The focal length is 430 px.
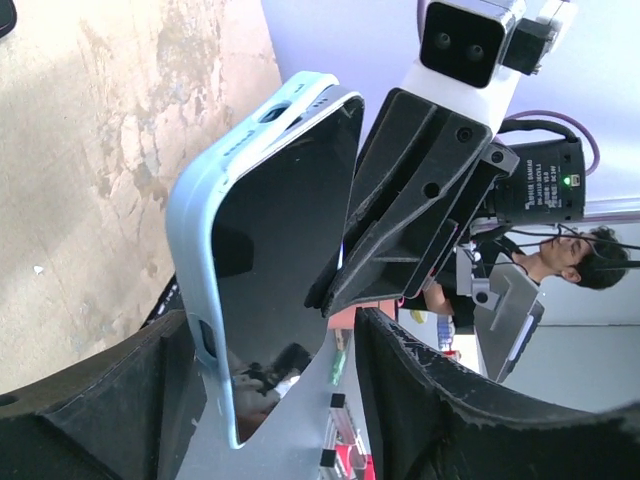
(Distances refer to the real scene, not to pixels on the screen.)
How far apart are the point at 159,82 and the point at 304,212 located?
0.311m

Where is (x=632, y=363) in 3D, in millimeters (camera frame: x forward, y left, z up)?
(3275, -2321, -919)

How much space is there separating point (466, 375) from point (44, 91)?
0.950ft

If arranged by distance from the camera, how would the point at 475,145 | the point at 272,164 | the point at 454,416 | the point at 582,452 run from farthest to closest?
1. the point at 475,145
2. the point at 272,164
3. the point at 454,416
4. the point at 582,452

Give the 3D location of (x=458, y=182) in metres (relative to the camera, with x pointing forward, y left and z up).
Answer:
(0.224, -0.071, 0.029)

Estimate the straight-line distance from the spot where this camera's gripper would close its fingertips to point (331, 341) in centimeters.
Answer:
73.4

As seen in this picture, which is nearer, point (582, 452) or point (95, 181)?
point (582, 452)

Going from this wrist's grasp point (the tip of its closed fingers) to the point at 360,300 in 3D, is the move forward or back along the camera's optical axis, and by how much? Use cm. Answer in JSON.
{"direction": "forward", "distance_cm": 6.7}

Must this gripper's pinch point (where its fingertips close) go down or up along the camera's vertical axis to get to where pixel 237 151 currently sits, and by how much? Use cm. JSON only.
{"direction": "up", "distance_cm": 4.5}

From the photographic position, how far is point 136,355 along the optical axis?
3.83 inches

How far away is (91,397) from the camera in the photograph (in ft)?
0.247

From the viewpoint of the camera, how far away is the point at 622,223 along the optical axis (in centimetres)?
76.8

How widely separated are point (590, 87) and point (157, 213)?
64.1 cm

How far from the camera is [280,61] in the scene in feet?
2.328

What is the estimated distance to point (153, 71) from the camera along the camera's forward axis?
0.366m

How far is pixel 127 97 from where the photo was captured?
0.333 metres

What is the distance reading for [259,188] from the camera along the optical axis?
0.099 m

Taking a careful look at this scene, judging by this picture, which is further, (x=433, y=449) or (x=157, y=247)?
(x=157, y=247)

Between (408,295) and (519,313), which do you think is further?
(519,313)

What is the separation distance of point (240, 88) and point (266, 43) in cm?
14.3

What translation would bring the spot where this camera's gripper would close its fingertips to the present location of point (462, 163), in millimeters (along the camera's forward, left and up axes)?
(67, -85, 64)

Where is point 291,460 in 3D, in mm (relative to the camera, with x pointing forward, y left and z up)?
(618, 42, -321)

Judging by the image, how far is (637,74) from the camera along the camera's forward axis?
62.7 centimetres

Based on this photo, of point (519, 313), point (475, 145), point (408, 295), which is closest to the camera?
point (475, 145)

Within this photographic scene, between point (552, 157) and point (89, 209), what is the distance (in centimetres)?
30.7

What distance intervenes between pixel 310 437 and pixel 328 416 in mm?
119

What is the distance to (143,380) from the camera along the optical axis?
0.324ft
